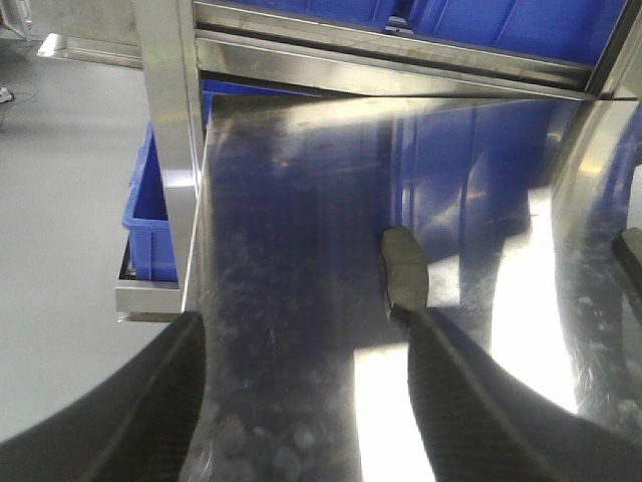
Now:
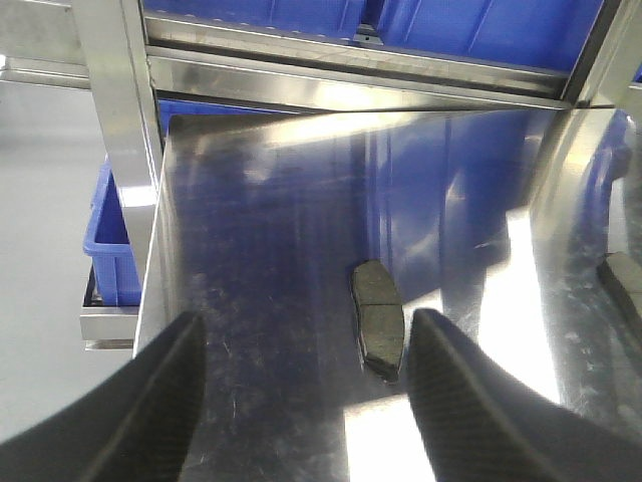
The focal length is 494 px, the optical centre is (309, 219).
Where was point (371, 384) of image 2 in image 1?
[397, 329]
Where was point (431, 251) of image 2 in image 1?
[452, 221]
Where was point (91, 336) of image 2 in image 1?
[124, 308]
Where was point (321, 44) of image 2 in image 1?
[355, 31]
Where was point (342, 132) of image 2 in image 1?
[371, 114]
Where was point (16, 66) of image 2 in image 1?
[73, 46]
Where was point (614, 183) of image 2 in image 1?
[636, 169]
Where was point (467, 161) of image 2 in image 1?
[492, 144]
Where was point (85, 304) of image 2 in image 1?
[120, 277]
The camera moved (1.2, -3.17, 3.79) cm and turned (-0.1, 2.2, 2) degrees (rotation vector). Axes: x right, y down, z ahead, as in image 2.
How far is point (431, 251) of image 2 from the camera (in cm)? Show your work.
In image 1: (452, 221)
Lens distortion: small
Corrected for the turn = (452, 221) rotated by (0.1, -2.2, -2) degrees = (432, 216)
Parallax in y = 216 - 251 = -35 px
Pixels from centre = 216 - 219 = -3 px
Depth = (focal length * move down - pixels from centre * move ahead) / parallax = (494 * (-3.17) - (-3) * 3.79) / (-35) = (-1565.98 - (-11.37)) / (-35) = -1554.61 / (-35) = 44.4 cm
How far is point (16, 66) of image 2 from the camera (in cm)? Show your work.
In image 1: (73, 46)
Lens distortion: small
Corrected for the turn = (73, 46) rotated by (0.1, -2.2, -2) degrees = (43, 50)
Parallax in x = 43 - 16 = 27 px
Pixels from centre = 43 - 309 = -266 px
Depth = (focal length * move right - pixels from centre * move ahead) / parallax = (494 * 1.2 - (-266) * 3.79) / 27 = (592.8 - (-1008.14)) / 27 = 1600.94 / 27 = 59.3 cm
